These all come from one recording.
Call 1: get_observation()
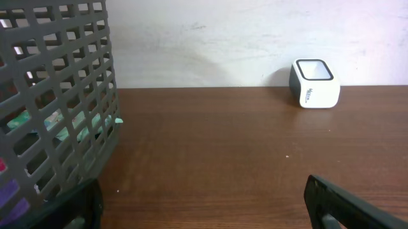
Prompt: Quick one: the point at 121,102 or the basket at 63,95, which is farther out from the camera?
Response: The point at 121,102.

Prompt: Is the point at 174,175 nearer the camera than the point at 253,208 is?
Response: No.

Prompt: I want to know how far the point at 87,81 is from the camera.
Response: 27 cm.

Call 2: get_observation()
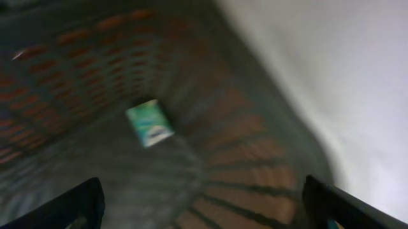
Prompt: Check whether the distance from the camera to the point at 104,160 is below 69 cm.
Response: Yes.

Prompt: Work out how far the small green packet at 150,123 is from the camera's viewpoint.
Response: 39 cm.

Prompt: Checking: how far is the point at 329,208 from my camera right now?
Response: 8 cm.

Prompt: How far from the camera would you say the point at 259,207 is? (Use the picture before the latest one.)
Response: 28 cm.

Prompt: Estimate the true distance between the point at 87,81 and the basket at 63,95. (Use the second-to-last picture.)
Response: 5 cm.

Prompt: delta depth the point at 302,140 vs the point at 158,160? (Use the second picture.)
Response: 10 cm.

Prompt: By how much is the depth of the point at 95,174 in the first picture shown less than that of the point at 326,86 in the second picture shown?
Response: 9 cm.

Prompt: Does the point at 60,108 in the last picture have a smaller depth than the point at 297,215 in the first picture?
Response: No.

